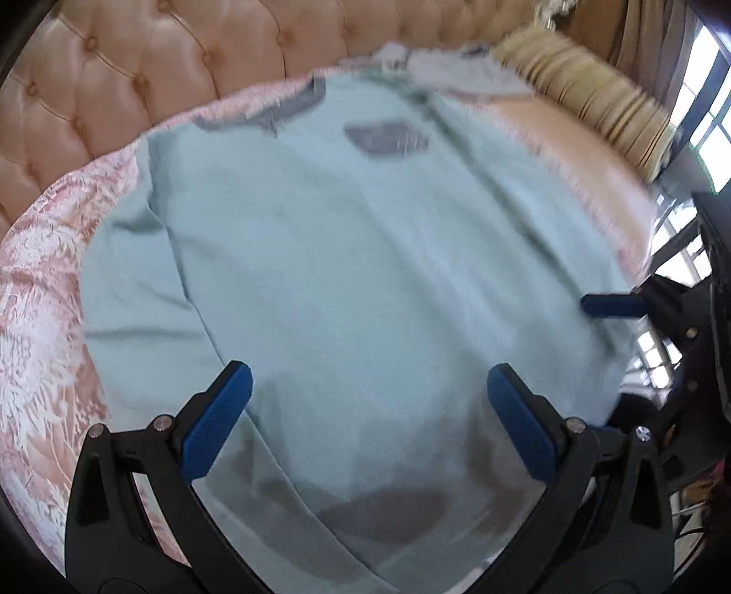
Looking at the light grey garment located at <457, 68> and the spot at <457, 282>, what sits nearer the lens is the spot at <457, 282>.
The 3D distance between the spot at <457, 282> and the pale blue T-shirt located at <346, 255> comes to 0.07 m.
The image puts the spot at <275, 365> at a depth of 0.14 m.
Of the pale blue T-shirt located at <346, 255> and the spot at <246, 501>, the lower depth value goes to the spot at <246, 501>.
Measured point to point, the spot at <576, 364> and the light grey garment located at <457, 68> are 0.54 m apart.
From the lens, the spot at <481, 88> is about 0.38 m away.
